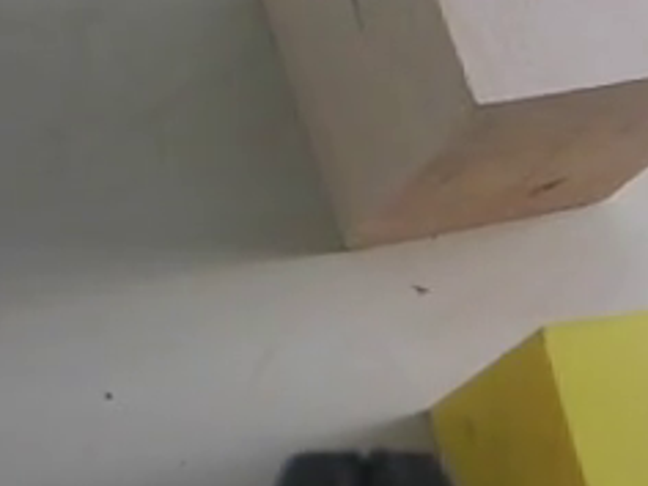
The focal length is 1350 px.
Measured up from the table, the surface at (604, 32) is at 0.08 m.
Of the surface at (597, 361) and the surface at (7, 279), the surface at (597, 361) is higher.
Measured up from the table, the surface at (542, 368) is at 0.06 m.
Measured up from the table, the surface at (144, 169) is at 0.00 m.
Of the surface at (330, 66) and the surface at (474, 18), the surface at (474, 18) is higher.
